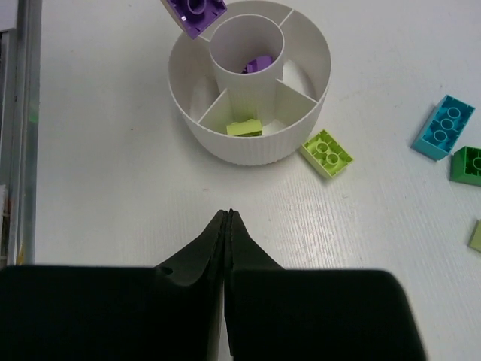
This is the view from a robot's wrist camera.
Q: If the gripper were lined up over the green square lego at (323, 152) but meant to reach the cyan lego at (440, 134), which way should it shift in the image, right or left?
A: Right.
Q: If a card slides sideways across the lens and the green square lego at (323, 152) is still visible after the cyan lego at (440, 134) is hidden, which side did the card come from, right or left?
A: Right.
